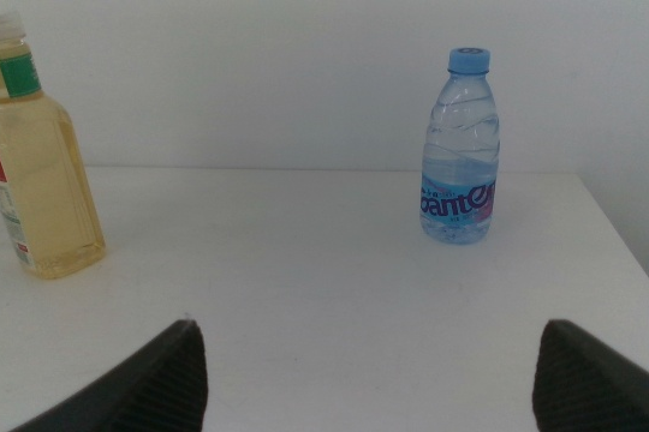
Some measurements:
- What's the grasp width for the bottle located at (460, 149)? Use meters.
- Something like 0.060 m.
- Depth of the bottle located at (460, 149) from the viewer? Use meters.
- 0.444 m from the camera.
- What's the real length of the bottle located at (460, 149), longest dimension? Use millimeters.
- 164 mm.
